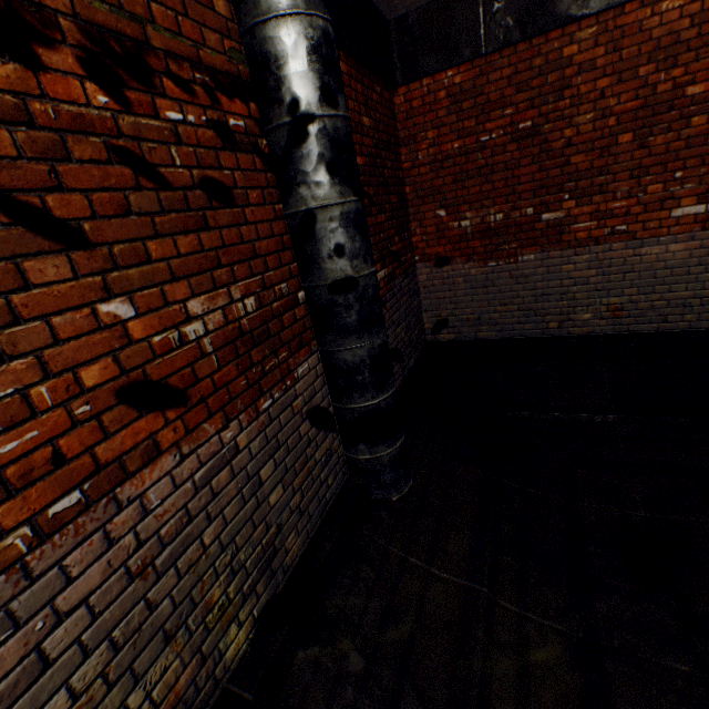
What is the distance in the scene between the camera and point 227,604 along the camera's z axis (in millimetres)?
1906

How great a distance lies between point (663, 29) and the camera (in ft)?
11.7

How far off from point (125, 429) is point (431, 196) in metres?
4.81

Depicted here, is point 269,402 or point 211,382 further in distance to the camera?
point 269,402

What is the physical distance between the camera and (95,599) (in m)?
1.33

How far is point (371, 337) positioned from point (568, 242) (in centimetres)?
350

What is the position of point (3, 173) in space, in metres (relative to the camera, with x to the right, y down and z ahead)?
(-1.12, -0.58, 1.13)

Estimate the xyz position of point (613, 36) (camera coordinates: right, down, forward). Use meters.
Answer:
(2.71, -3.34, 3.71)

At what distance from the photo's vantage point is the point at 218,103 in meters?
1.94

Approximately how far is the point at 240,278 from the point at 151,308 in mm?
602

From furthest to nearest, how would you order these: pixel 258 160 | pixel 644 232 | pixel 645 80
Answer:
pixel 644 232 → pixel 645 80 → pixel 258 160

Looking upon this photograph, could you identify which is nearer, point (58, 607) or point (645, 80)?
point (58, 607)

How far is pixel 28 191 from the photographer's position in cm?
118

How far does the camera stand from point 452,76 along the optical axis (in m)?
4.37

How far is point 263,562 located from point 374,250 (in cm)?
310

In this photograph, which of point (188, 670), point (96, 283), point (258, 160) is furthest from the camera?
point (258, 160)

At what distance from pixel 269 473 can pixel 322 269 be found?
140 centimetres

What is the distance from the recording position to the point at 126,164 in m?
1.48

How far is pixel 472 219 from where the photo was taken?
16.1 feet

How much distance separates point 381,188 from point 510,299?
2.45 m

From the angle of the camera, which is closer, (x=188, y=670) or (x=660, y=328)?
(x=188, y=670)

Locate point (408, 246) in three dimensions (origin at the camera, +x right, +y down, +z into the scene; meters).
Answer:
(0.77, -1.55, 5.08)

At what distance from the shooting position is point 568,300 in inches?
191
